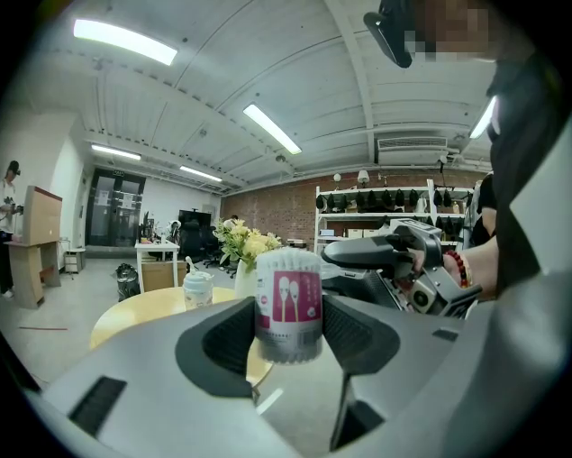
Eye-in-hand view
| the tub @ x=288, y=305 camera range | 7 centimeters |
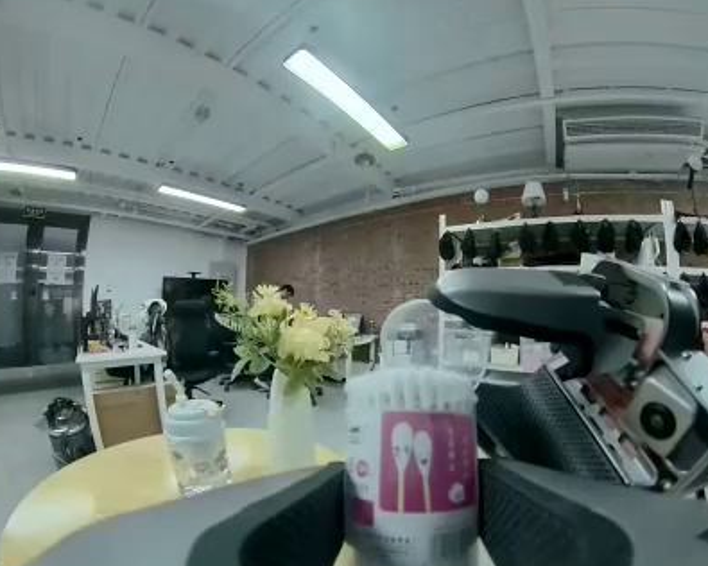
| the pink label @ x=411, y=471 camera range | 7 centimeters |
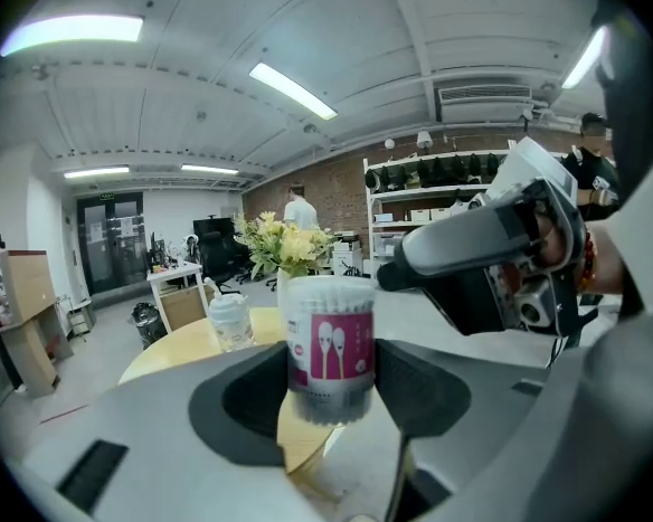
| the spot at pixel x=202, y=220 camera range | 395 centimeters |
